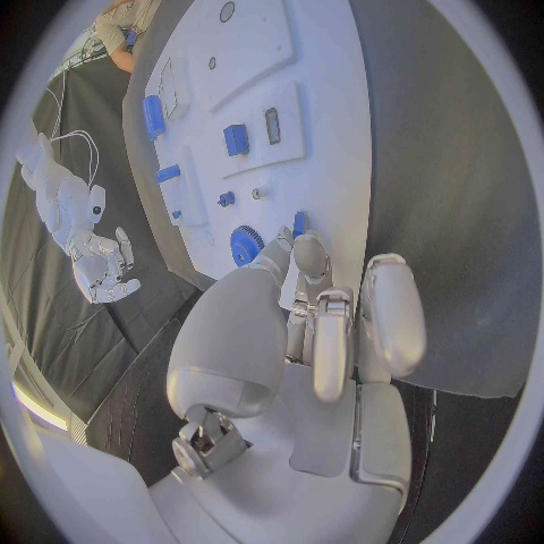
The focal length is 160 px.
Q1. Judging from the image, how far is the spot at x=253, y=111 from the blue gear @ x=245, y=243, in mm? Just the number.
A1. 119

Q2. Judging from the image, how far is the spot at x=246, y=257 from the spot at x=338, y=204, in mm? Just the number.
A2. 119

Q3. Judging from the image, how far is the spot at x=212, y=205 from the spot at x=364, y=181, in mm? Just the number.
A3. 205

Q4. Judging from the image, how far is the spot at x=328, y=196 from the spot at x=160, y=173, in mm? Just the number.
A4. 233

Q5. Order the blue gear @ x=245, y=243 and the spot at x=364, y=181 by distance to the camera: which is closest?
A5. spot at x=364, y=181

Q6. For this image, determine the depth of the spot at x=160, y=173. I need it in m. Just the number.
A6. 0.176

